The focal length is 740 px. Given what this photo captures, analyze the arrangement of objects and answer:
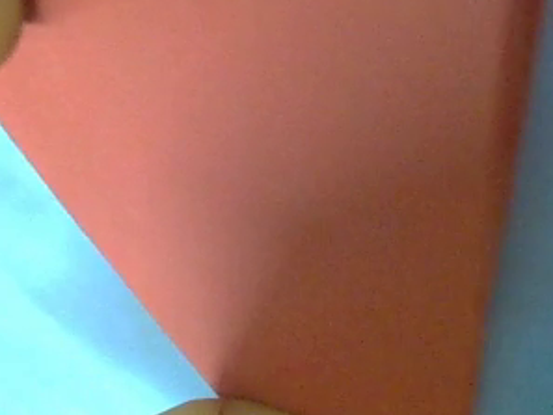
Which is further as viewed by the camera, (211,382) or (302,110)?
(211,382)

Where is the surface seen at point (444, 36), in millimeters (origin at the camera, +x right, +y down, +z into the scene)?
(13, -14, 58)

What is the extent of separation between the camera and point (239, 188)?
0.076 metres

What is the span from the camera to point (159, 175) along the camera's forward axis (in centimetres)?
8.1

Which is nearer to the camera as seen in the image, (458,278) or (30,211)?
(458,278)

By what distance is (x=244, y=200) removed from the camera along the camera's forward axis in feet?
0.250

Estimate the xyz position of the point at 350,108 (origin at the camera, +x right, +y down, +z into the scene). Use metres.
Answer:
(0.006, -0.009, 0.065)

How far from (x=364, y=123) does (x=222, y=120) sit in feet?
0.050

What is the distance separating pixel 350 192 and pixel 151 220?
1.04 inches

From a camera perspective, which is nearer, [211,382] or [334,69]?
[334,69]

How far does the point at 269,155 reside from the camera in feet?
0.236

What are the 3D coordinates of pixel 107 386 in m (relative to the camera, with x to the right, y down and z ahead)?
(-0.025, 0.026, 0.108)

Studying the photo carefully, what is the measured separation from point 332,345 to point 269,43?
3.3 centimetres

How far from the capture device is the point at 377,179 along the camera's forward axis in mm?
67

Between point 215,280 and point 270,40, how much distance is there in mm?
30

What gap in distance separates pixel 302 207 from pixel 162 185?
1.7cm

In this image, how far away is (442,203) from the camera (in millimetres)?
65

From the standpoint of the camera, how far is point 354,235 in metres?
0.071

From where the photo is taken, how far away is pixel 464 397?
7.4 centimetres

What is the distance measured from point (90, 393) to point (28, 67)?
5.2 cm

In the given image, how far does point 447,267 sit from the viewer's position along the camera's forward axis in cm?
6.8
